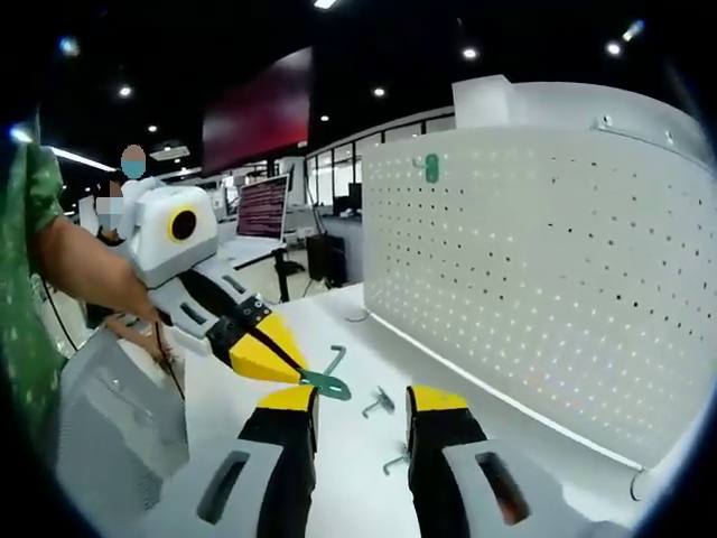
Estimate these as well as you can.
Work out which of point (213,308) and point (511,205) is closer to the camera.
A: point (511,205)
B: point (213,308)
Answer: B
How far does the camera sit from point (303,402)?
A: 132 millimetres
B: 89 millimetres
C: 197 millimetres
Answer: B
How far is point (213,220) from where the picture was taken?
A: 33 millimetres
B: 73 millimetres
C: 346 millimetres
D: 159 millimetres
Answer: D
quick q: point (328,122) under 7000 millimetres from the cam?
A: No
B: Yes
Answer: B
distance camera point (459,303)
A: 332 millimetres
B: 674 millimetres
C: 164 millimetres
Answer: A
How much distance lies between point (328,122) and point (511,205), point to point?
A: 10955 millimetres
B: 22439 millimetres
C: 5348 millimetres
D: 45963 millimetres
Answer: C
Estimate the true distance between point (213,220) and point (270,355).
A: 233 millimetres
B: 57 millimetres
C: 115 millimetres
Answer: C
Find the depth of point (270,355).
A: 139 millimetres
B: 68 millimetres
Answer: A
